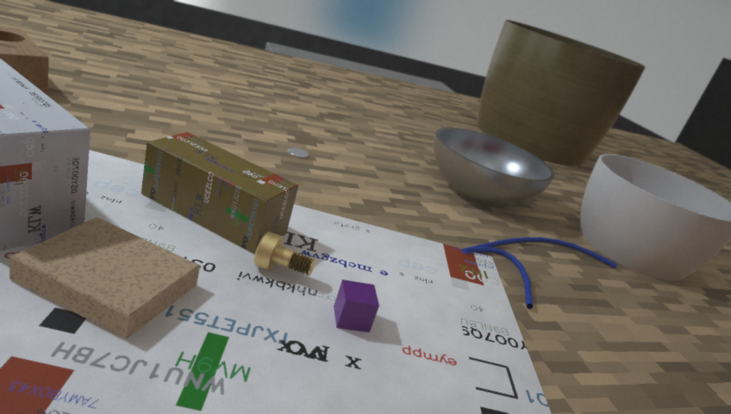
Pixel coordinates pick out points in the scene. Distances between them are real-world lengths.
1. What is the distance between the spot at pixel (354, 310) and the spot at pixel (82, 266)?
14.2 centimetres
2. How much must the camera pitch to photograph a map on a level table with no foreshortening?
65°
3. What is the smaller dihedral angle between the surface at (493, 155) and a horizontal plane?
64°
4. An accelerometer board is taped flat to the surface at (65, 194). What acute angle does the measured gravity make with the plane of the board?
0°
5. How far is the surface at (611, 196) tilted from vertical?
4°
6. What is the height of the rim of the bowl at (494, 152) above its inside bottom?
4.2 centimetres
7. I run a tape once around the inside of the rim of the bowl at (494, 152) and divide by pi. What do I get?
11.9 centimetres
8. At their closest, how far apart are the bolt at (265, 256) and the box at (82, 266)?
3.7 centimetres
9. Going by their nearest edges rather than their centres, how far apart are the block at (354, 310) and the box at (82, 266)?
8.0 centimetres
